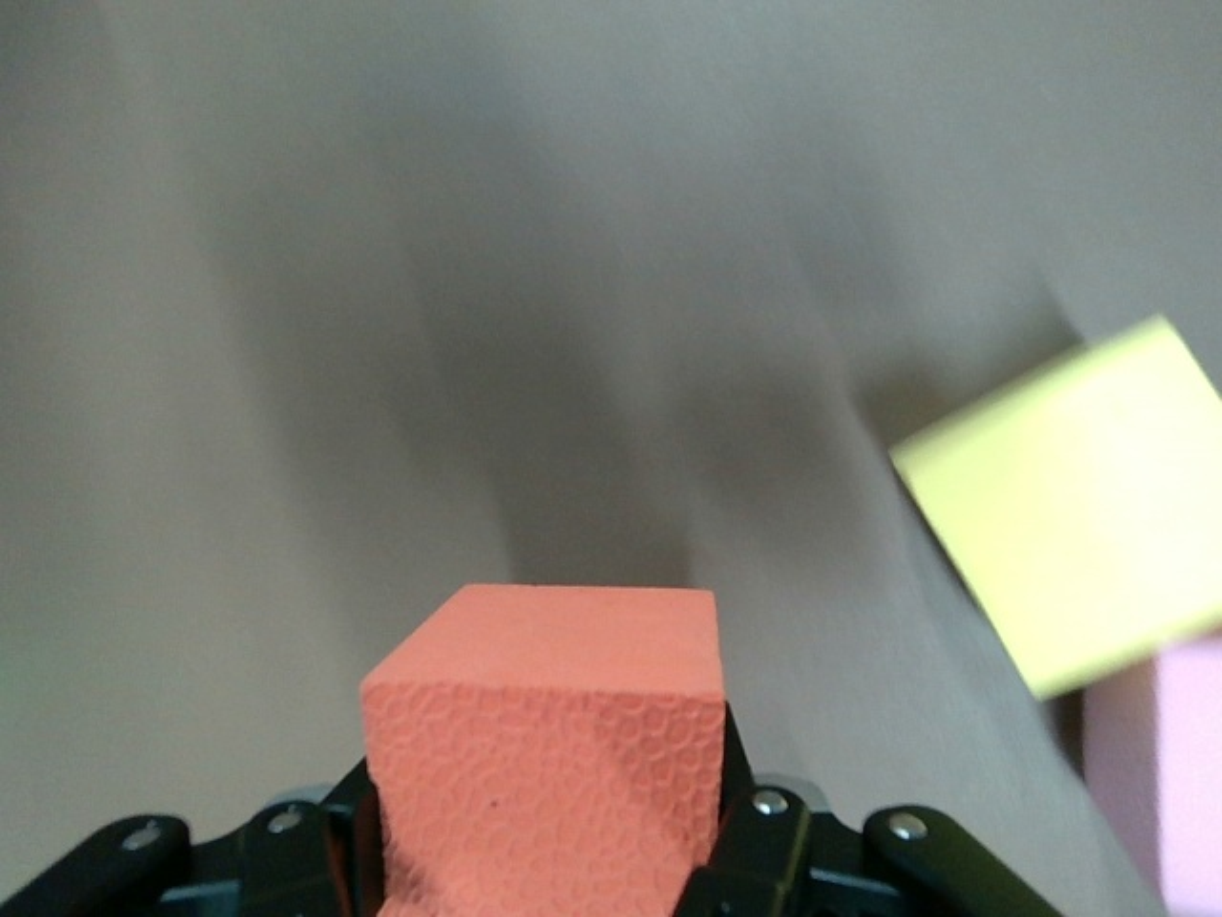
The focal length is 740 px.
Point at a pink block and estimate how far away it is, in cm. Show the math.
Position in the image: (545, 725)
Endpoints: (367, 751), (720, 751)
Size in pixels = 720 - 367 = 353 px
True size: about 5.7 cm
Distance = focal length * true size / size in pixels = 740 * 5.7 / 353 = 11.9 cm
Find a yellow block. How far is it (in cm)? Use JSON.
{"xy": [1066, 491], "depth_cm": 16.1}
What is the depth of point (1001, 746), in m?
0.220
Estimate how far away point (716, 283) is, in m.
0.239
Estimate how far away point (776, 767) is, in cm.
24.1
